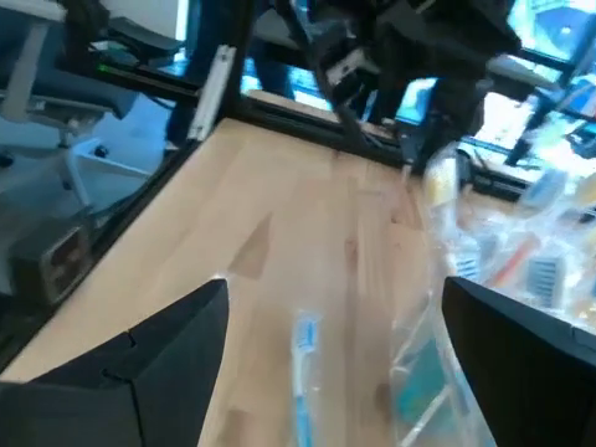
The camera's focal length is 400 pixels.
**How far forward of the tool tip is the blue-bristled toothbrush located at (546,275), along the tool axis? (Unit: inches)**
That'd be 3.0 in.

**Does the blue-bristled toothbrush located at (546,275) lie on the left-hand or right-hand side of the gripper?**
For the blue-bristled toothbrush located at (546,275), it's right.

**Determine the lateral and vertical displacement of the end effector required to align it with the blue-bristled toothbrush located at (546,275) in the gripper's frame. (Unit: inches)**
It's 4.2 in right and 1.4 in down in the gripper's frame.

